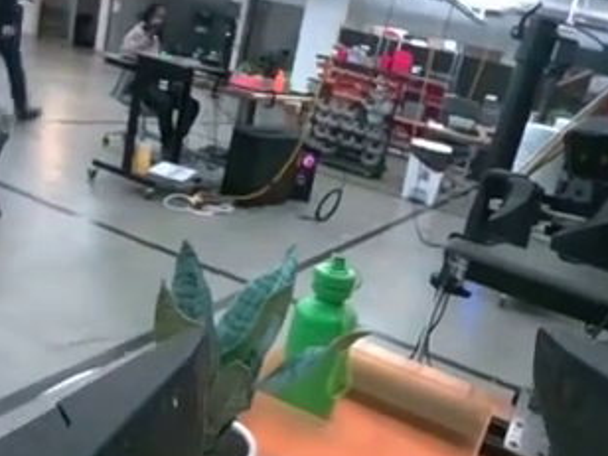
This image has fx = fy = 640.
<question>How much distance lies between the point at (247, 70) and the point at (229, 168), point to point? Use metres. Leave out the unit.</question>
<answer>1.101</answer>
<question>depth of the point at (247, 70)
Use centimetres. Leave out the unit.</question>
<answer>549.6</answer>
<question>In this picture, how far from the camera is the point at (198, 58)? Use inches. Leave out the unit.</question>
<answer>180.9</answer>
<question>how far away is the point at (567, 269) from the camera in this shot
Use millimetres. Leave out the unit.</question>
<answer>1092</answer>
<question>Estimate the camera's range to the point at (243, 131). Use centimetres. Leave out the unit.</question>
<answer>482.1</answer>
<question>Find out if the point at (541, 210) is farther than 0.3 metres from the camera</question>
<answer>yes</answer>
